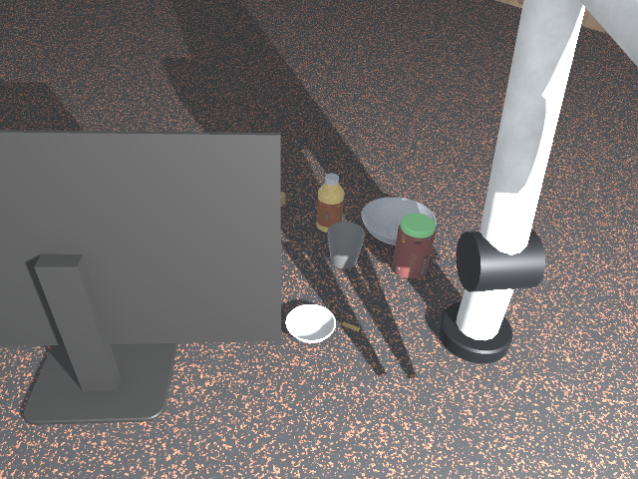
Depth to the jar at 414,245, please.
41.7 inches

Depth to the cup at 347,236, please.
45.6 inches

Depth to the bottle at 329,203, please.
46.7 inches

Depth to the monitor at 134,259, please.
28.6 inches

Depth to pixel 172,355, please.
36.3 inches

